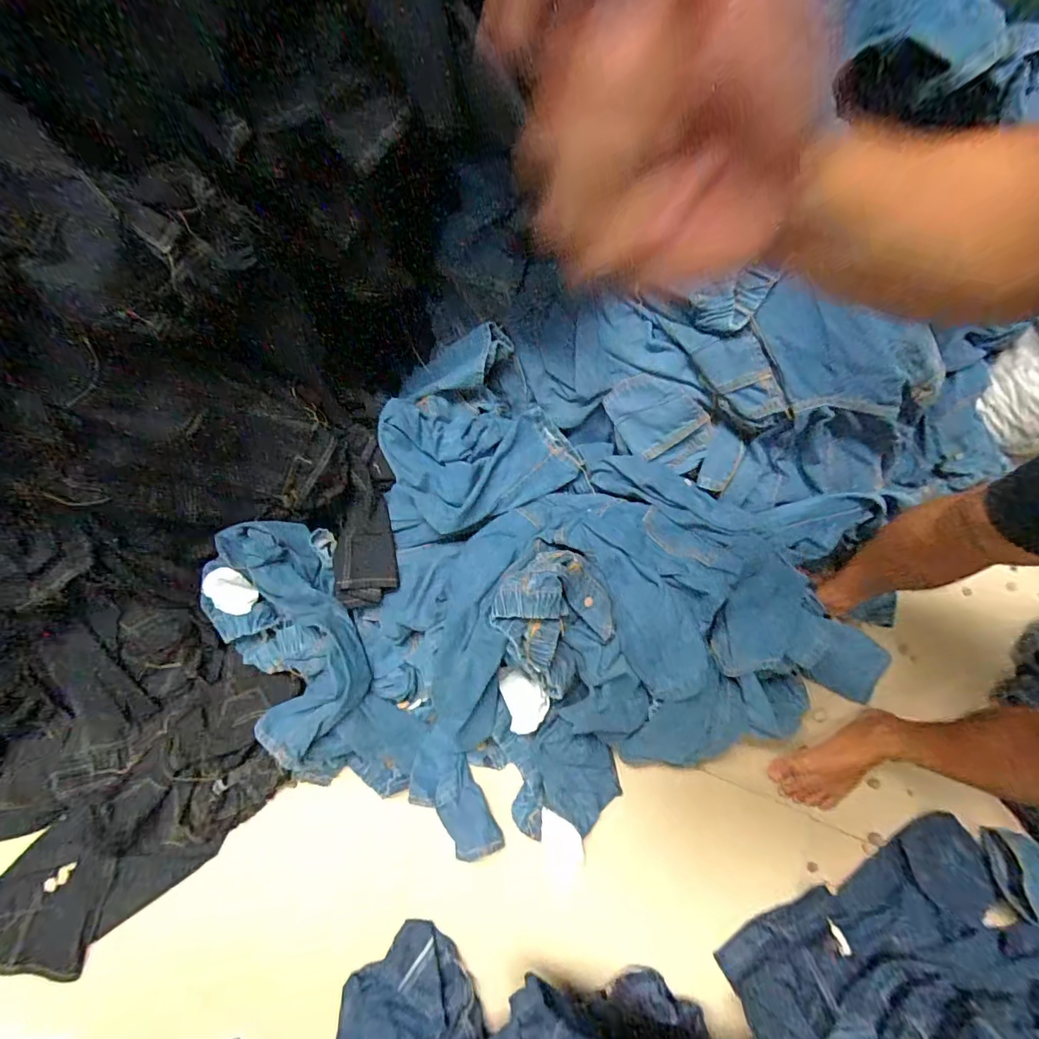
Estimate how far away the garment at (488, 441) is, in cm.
75.9
